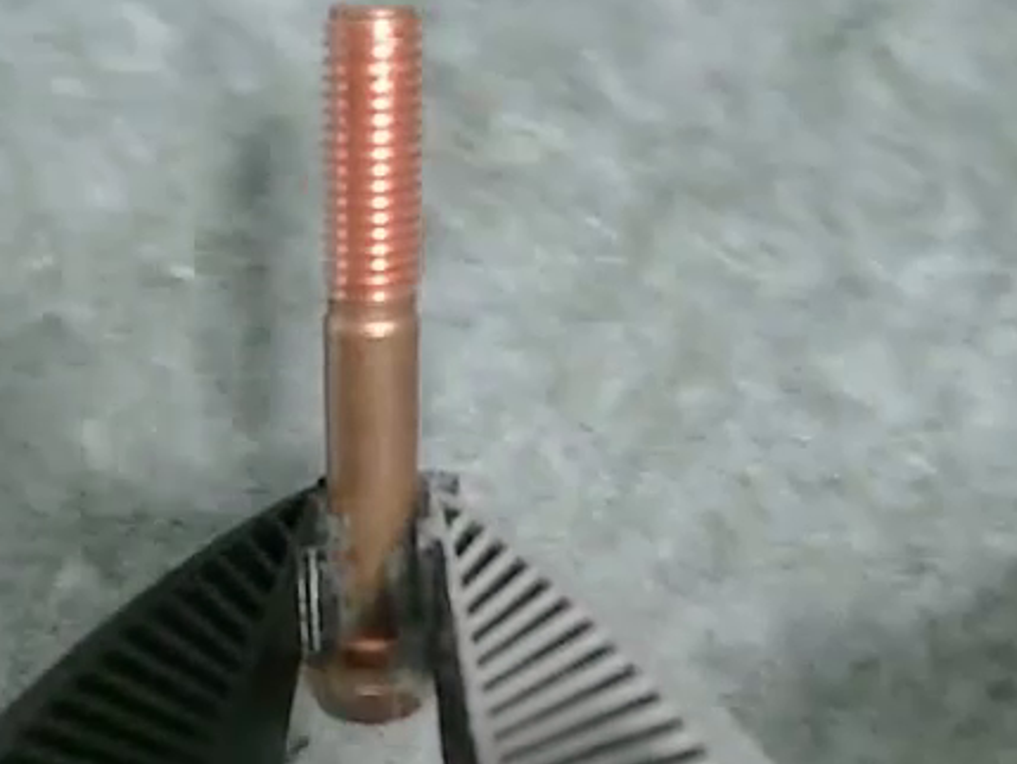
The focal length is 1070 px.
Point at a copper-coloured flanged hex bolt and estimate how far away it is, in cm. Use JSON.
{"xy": [366, 684], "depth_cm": 11.9}
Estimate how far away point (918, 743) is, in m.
0.165
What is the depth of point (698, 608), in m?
0.164
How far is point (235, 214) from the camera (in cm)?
15.4
